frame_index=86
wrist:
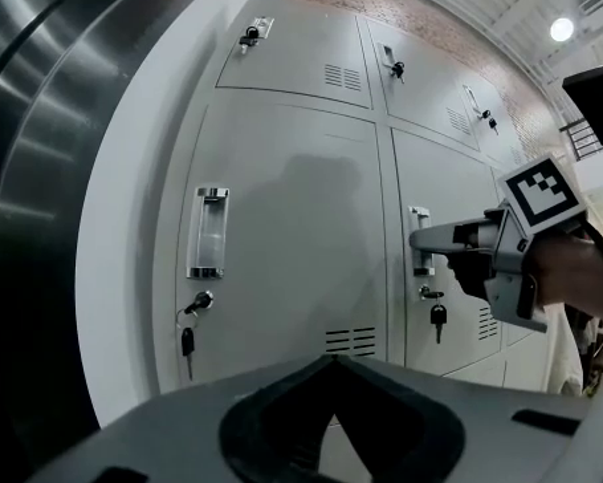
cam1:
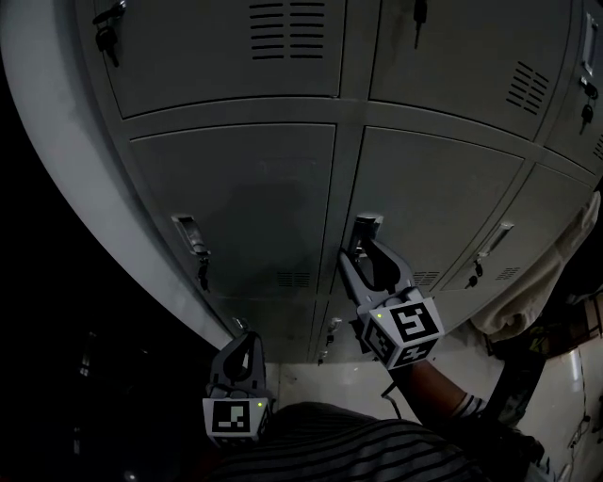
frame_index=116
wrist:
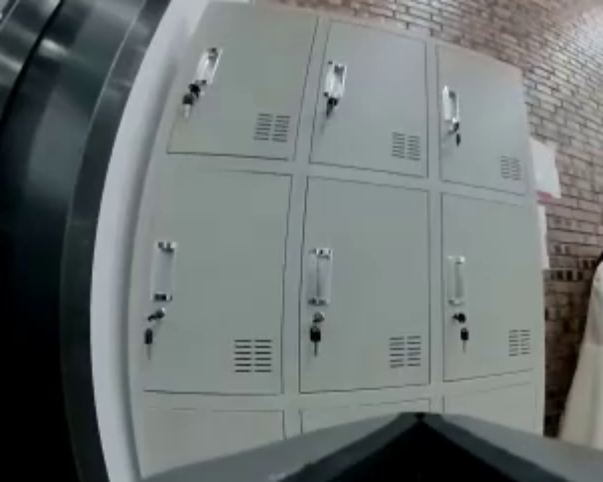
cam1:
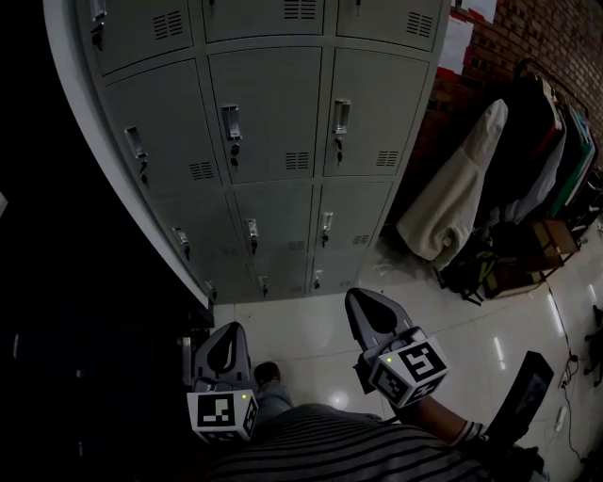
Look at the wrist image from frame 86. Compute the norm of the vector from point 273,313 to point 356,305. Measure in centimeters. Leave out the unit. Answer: 10.0
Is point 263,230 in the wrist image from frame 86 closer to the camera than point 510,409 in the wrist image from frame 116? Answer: Yes
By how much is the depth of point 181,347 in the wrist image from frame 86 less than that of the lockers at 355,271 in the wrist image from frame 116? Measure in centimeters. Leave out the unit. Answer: 41.0
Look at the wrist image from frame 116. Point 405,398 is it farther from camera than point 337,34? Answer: No
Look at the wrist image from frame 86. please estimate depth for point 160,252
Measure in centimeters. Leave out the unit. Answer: 21.2
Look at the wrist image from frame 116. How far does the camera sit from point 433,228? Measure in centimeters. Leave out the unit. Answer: 59.3
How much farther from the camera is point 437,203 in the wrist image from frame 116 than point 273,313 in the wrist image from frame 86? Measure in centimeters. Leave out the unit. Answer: 39.0
